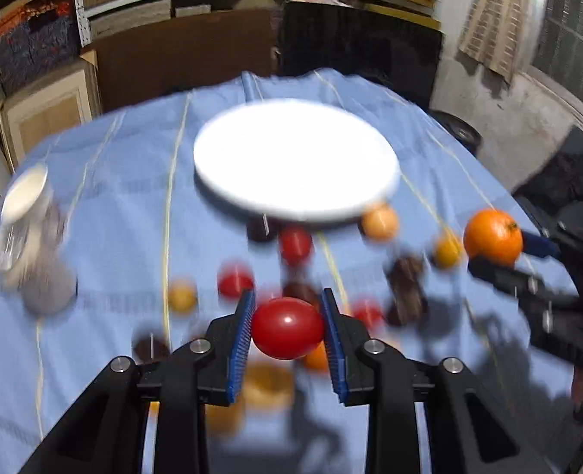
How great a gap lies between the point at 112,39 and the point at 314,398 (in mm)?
1381

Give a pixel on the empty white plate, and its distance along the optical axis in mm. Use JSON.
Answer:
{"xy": [296, 163], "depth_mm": 336}

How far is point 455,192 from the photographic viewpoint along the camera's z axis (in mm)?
332

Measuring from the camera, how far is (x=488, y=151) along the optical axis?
1.187m

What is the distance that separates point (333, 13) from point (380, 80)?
0.461 m

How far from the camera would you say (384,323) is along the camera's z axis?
8.46 inches

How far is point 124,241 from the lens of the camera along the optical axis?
0.802ft

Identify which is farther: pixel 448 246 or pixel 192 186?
pixel 192 186

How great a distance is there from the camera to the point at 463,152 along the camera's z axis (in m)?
0.392

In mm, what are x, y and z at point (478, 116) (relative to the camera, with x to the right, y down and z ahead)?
(1115, -702, 1159)

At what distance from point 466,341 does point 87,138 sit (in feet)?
2.190

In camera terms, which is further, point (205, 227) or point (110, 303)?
point (205, 227)

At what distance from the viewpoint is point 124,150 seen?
1.154ft

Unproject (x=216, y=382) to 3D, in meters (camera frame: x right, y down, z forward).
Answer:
(-0.020, 0.039, 0.062)

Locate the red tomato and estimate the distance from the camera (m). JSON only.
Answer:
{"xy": [287, 328], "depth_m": 0.096}

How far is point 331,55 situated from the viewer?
3.427 ft

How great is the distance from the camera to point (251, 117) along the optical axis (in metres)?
0.377

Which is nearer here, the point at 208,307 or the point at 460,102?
the point at 208,307

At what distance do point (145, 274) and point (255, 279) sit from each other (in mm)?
107
